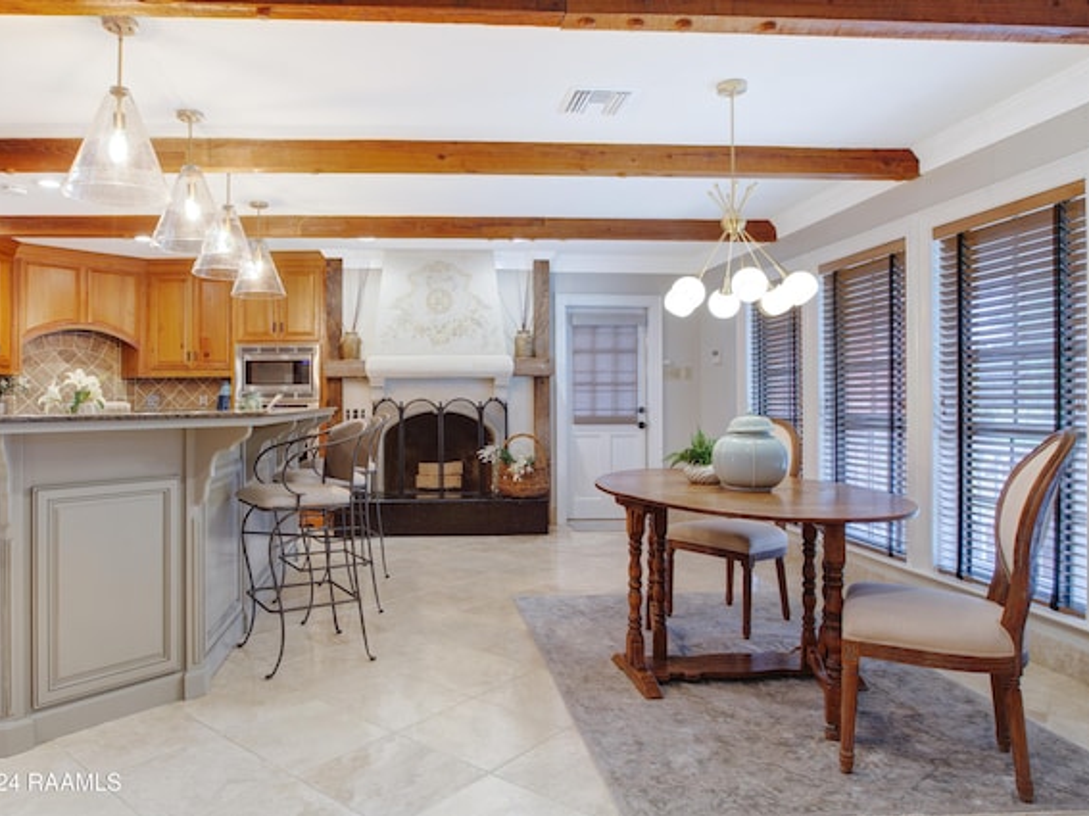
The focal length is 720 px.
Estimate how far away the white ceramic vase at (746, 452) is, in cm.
276.8
